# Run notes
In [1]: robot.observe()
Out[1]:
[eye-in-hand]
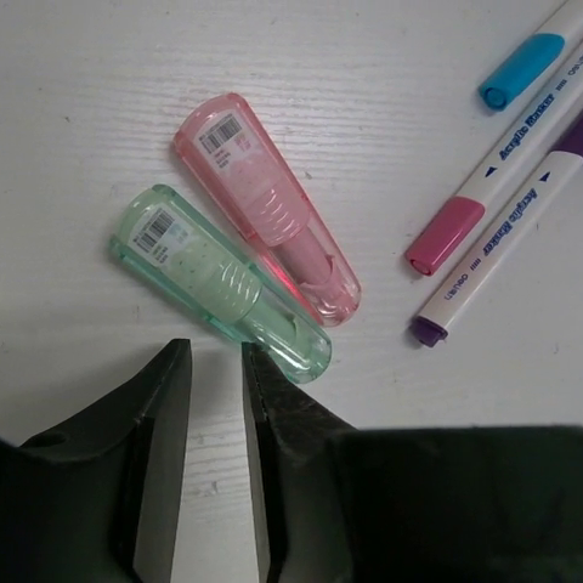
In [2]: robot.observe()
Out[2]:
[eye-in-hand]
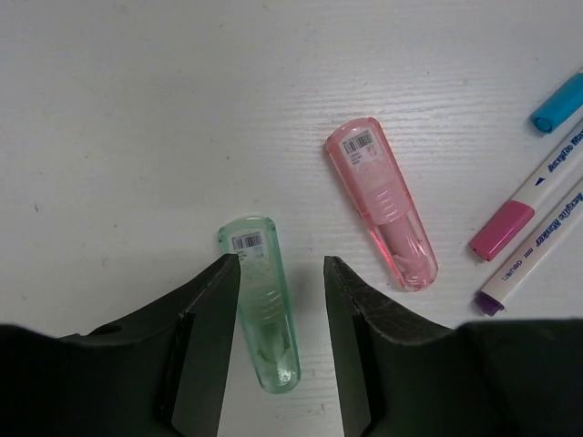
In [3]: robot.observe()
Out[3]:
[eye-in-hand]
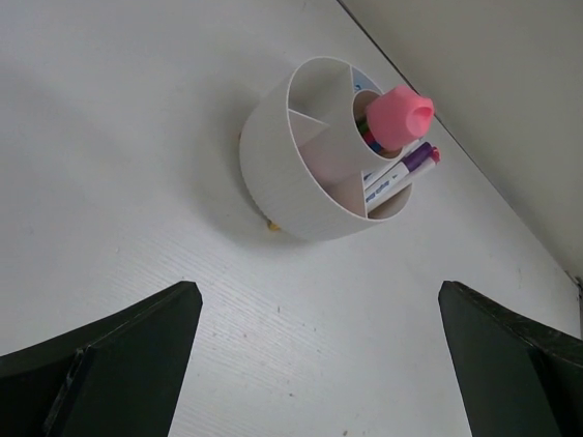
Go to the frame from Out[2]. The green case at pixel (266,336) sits 16.8 cm from the camera.
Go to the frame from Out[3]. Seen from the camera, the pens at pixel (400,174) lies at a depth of 36.4 cm.
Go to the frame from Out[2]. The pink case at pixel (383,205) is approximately 2.5 cm in width.
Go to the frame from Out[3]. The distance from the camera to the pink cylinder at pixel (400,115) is 29.1 cm.
